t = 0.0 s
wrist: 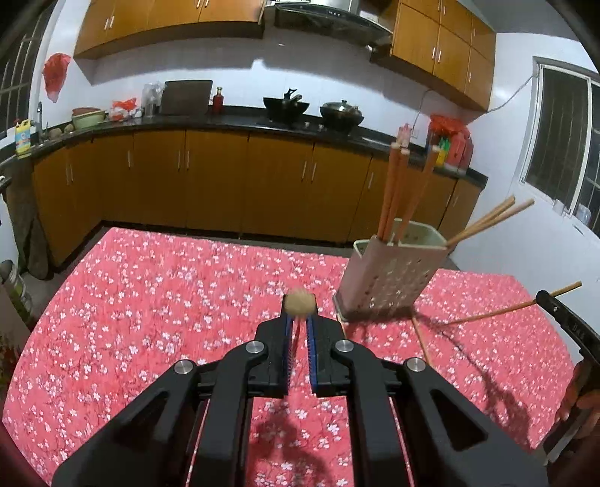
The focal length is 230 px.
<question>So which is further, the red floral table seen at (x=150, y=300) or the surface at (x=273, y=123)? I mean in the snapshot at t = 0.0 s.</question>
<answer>The surface at (x=273, y=123).</answer>
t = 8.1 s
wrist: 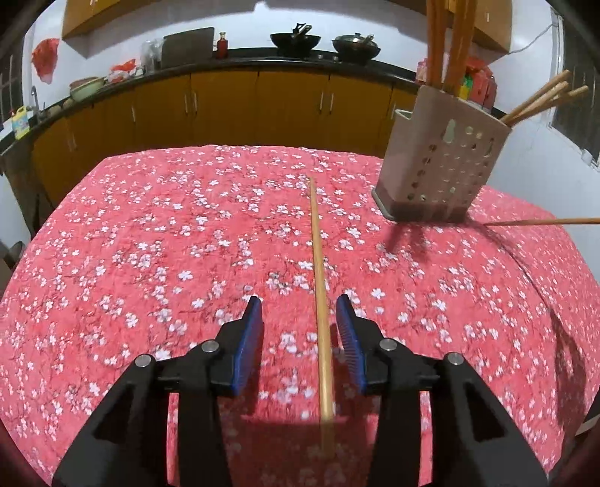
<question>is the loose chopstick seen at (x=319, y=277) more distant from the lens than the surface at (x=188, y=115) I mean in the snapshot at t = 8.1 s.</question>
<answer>No.</answer>
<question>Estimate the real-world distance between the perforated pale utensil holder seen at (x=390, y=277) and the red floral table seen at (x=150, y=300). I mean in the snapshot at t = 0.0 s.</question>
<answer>0.330 metres.</answer>
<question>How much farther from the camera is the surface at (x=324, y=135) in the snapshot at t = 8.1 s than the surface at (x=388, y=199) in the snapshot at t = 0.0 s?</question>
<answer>1.054 metres.</answer>
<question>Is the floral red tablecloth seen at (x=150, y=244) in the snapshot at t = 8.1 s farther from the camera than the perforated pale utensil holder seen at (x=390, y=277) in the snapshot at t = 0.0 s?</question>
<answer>No.</answer>
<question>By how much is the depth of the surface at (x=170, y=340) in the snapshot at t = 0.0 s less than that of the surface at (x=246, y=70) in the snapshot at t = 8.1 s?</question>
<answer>0.703 metres.</answer>
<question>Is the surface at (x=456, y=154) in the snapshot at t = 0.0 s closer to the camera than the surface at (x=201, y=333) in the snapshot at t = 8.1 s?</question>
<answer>No.</answer>
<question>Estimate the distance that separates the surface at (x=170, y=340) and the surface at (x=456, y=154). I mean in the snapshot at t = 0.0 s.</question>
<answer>2.171 metres.</answer>
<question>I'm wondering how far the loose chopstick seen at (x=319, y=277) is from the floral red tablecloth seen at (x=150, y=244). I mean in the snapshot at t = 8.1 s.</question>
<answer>0.149 metres.</answer>
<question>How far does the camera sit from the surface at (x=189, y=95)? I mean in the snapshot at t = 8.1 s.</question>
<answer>0.977 metres.</answer>
